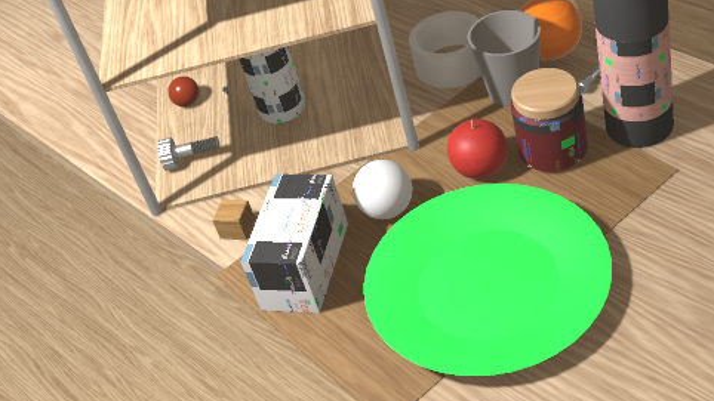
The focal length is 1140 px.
estimated depth of the ball at pixel (x=382, y=190)	1.23 m
estimated depth of the jar at pixel (x=548, y=120)	1.21 m
estimated depth of the bottle at pixel (x=633, y=33)	1.15 m
estimated depth of the point at (x=671, y=27)	2.60 m
estimated depth of the point at (x=471, y=200)	1.24 m
